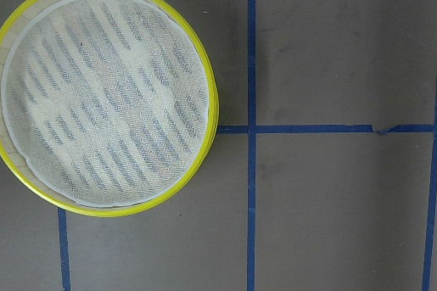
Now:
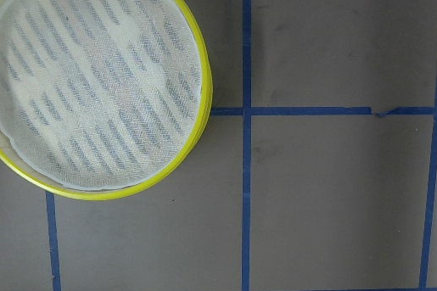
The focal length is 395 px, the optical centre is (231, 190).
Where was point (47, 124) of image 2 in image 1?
[62, 143]
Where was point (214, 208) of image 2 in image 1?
[220, 222]
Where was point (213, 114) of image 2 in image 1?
[219, 132]
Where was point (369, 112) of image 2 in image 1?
[370, 130]
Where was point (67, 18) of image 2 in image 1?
[81, 44]
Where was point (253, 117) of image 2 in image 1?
[257, 135]
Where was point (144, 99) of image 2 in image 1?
[154, 120]
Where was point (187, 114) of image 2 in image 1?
[195, 135]
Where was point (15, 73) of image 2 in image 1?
[31, 95]
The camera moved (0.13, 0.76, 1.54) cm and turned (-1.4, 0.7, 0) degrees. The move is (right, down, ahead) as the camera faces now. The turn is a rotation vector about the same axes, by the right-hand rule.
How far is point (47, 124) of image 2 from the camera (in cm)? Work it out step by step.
Same point in image 1: (62, 143)
Lens distortion: small
Without the rotation = (62, 143) rotated by (1.4, -0.7, 0) degrees = (56, 133)
Parallax in x = 56 - 47 = 9 px, too small to triangulate
Estimated depth: about 38.9 cm
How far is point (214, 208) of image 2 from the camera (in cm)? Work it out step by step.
Same point in image 1: (220, 222)
Lens distortion: small
Without the rotation = (220, 222) rotated by (1.4, -0.7, 0) degrees = (215, 212)
Parallax in y = 212 - 208 = 4 px, too small to triangulate
Estimated depth: about 50.0 cm
